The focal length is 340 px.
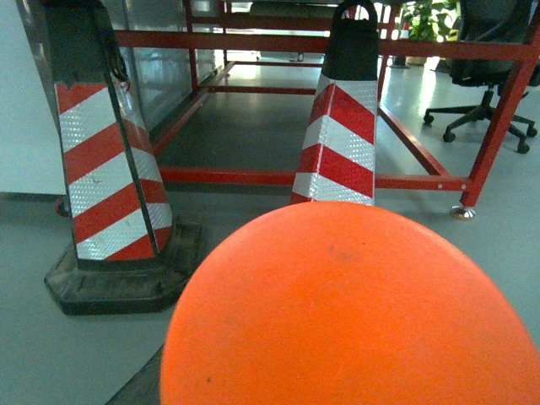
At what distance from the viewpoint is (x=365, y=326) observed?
0.071 meters

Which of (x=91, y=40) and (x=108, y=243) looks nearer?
(x=91, y=40)

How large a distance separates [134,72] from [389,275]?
160.9 cm

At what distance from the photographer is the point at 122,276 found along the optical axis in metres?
0.813

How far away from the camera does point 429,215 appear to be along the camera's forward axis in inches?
47.97

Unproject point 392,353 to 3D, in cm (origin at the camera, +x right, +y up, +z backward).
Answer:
(2.3, -2.9, -6.7)

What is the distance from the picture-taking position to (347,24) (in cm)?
68.4

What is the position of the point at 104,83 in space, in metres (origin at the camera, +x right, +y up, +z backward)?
(-0.329, 0.240, -0.652)

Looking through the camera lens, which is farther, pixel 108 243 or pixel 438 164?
pixel 438 164

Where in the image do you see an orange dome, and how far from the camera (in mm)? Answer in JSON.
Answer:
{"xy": [346, 313], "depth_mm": 73}

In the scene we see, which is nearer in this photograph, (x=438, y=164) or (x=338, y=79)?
(x=338, y=79)

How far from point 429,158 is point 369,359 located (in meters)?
1.414

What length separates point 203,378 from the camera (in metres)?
0.068

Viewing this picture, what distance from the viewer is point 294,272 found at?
81 mm

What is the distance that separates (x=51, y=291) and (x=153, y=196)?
12.54 inches

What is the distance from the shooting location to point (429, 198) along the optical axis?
1334mm

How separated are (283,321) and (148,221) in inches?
30.37

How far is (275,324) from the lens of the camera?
0.072 meters
